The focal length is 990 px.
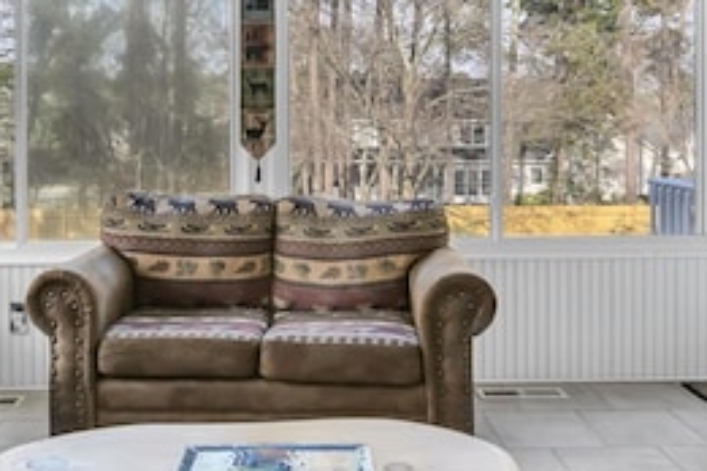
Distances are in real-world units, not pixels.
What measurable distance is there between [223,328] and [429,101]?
1.73 meters

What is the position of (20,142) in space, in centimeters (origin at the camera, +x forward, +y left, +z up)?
(475, 162, 46)

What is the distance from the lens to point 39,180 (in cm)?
480

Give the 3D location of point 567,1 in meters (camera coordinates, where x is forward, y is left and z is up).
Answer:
(4.83, -1.06, 1.16)

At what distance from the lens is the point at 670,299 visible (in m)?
4.94

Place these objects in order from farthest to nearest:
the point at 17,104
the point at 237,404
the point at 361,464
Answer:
the point at 17,104
the point at 237,404
the point at 361,464

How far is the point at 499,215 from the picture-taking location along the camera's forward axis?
16.2 feet

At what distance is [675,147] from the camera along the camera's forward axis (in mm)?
4968

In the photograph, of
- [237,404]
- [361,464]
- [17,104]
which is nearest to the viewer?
[361,464]

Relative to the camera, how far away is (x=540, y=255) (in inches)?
192

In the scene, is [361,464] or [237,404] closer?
[361,464]

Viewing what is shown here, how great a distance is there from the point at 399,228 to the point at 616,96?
58.9 inches

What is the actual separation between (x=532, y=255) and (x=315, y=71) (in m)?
1.39

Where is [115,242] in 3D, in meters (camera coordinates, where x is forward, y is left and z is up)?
(4.16, 1.01, -0.02)

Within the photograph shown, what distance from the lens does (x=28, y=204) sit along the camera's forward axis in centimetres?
480

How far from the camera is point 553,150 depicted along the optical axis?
4898 mm

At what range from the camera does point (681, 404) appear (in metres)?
4.55

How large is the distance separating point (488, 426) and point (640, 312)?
1.18 meters

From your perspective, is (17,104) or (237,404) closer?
(237,404)

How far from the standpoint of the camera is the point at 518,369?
4.92m

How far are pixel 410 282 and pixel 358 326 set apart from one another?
40 centimetres

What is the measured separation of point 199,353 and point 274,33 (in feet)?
5.86
